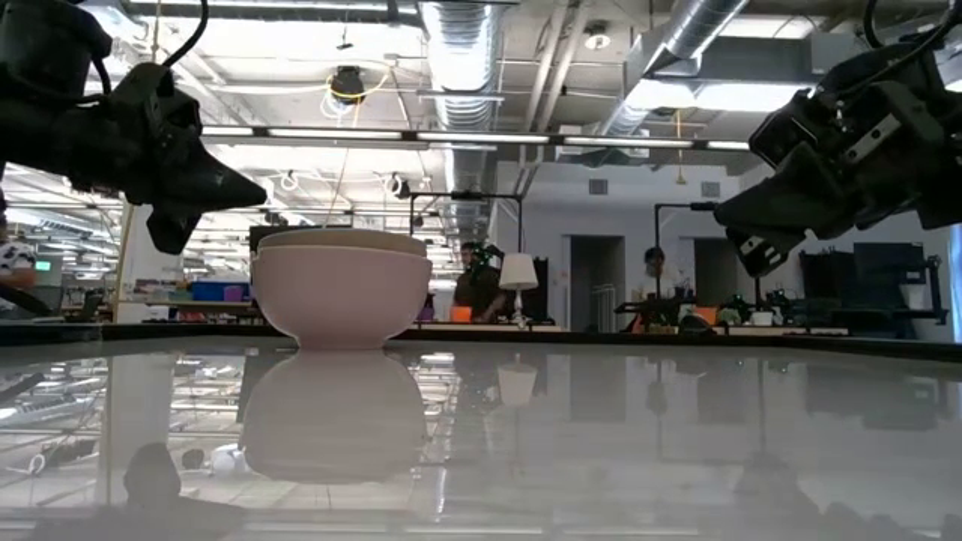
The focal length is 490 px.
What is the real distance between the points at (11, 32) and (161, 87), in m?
0.138
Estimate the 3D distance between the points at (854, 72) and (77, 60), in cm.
63.8
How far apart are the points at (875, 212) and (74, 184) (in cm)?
63.8
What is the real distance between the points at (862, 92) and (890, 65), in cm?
11.5
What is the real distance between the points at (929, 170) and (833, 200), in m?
0.101
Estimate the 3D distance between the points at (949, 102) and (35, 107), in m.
0.713
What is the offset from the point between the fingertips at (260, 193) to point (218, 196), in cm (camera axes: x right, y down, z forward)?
-3.1, 0.5, -1.2
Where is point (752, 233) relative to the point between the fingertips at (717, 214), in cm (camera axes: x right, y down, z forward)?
3.1, 1.4, 1.0
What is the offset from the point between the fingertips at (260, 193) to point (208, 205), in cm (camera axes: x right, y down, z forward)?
-4.1, 1.3, -1.3
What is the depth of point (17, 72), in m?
0.392
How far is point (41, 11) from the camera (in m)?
0.390
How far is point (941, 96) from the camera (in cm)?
39.3
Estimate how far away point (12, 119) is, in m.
0.376
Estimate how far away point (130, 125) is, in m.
0.350
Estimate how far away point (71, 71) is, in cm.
40.0
